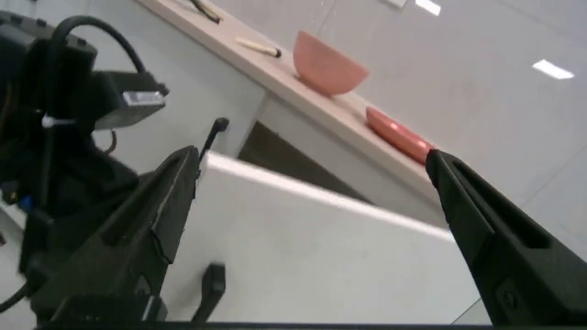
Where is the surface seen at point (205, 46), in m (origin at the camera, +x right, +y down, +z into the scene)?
(-0.126, -0.172, 0.437)

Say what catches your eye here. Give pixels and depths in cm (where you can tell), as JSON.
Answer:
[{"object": "flat pink plate", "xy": [399, 134]}, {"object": "pink bowl", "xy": [327, 61], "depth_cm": 47.1}]

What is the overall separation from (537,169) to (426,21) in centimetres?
49.8

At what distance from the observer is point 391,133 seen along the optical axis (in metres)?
0.435

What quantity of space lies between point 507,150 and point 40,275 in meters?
0.975

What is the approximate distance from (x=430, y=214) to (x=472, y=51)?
657 millimetres

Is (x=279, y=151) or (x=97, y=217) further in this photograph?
(x=279, y=151)

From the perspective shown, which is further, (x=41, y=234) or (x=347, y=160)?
(x=347, y=160)

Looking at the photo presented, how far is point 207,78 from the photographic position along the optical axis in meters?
0.452

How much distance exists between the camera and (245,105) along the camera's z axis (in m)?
0.439

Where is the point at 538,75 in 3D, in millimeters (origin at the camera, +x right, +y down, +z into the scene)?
(631, -226, 761)

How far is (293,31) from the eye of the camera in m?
0.987

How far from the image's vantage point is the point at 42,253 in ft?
0.597

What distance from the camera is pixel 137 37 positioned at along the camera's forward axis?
0.497 meters

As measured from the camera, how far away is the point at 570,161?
0.760 metres

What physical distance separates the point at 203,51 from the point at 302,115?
7.07 inches

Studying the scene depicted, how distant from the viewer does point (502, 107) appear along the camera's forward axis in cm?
80.0

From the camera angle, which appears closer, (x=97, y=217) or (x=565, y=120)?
(x=97, y=217)
